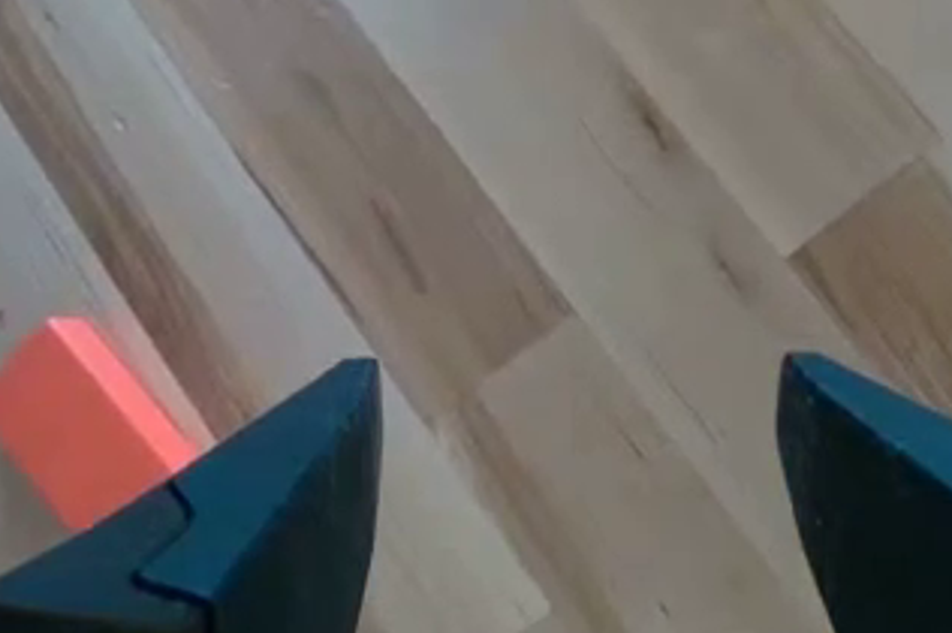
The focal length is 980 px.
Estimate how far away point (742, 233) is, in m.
0.23
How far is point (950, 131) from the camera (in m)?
0.22
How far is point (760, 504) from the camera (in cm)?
21.9
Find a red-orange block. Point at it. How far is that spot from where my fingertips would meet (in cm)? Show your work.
Where the fingertips would meet: pixel (592, 393), depth ≈ 10.9 cm
Red-orange block: pixel (82, 417), depth ≈ 22.5 cm
Ahead = object depth - fingertip depth = 22.5 - 10.9 = 11.6 cm
Right of the fingertips ≈ -10.7 cm
Down from the fingertips ≈ 2.6 cm
Total distance = √(ahead² + right² + down²) = √(11.6² + (-10.7)² + 2.6²) = 16.0 cm
